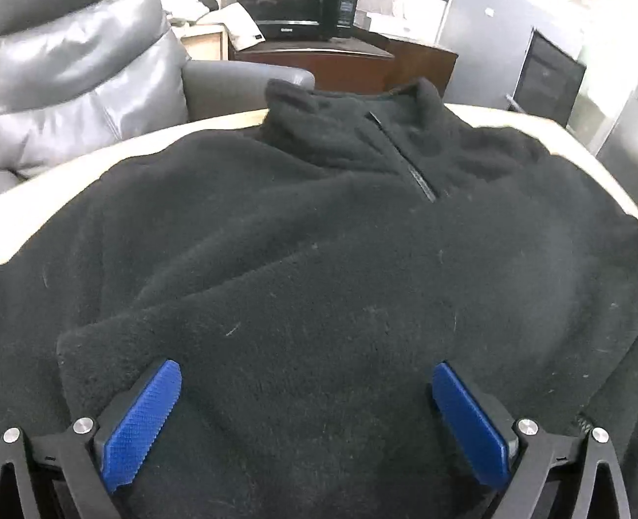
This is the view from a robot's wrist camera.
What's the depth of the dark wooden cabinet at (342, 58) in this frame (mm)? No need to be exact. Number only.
1005
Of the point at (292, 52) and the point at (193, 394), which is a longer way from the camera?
point at (292, 52)
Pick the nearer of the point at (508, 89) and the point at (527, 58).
point at (527, 58)
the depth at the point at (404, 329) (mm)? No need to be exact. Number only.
116
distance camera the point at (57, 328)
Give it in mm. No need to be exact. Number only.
108
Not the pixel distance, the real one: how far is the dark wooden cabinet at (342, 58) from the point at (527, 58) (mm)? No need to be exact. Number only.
813
